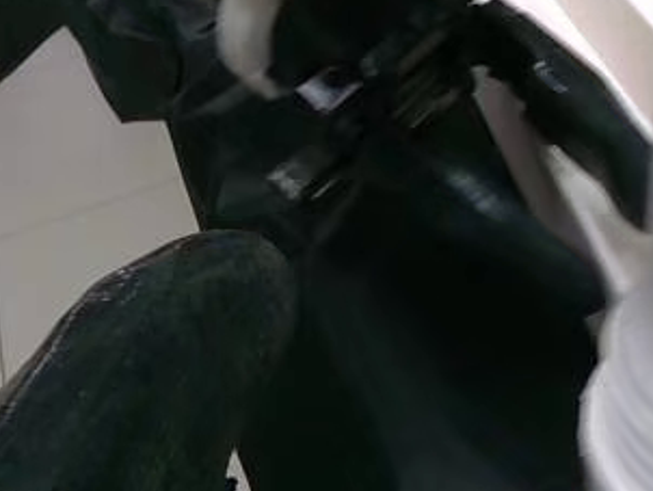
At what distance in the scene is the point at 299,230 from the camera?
0.803 feet

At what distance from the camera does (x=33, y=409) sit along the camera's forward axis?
69 mm

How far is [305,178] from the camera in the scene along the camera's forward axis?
0.226 metres

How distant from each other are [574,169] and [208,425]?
0.155 meters

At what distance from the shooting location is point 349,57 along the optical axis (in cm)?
19.2

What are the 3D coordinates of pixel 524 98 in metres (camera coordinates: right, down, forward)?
(0.049, -0.037, 0.212)

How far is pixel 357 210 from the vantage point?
243 millimetres

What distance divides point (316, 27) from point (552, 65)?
0.192ft

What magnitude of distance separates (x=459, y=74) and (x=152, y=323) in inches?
6.05

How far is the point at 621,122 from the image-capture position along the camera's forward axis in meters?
0.193

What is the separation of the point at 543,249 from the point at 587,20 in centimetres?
12.4

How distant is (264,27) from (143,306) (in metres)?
0.130

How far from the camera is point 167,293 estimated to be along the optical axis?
82mm

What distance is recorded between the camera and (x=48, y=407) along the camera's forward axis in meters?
0.069

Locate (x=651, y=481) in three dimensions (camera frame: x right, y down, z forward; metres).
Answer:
(0.057, 0.041, 0.149)

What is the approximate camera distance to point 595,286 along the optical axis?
0.192 m

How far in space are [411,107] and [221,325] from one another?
0.136 m

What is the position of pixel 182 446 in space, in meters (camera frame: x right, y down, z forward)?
(-0.012, 0.016, 0.077)
